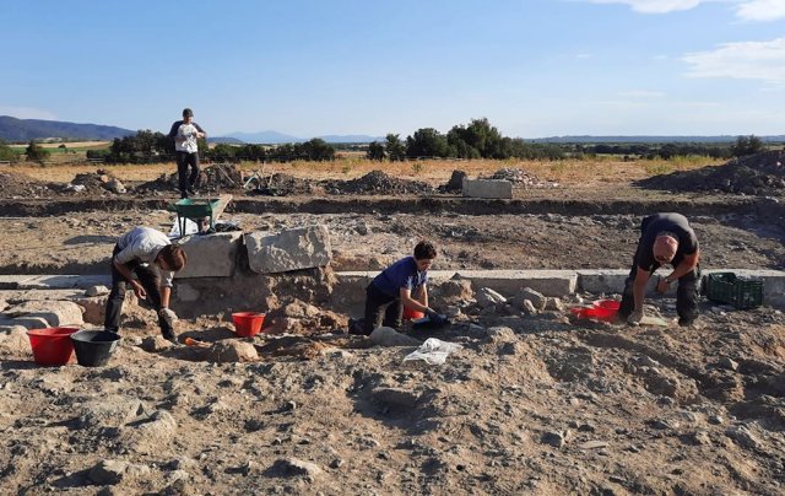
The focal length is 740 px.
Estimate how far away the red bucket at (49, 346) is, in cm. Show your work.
Opposite edges: (27, 331), (77, 331)
Actual size ≈ 34.8 cm
Size in pixels = 77 - 27 = 50 px
Distance = focal length × actual size / size in pixels = 740 × 34.8 / 50 = 515.0 cm
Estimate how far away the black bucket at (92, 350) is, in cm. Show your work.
Opposite edges: (71, 338), (120, 338)
Actual size ≈ 34.1 cm
Size in pixels = 120 - 71 = 49 px
Distance = focal length × actual size / size in pixels = 740 × 34.1 / 49 = 515.0 cm
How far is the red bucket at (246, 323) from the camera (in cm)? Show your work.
Opposite edges: (231, 316), (265, 316)
Actual size ≈ 31.3 cm
Size in pixels = 265 - 231 = 34 px
Distance = focal length × actual size / size in pixels = 740 × 31.3 / 34 = 681.2 cm
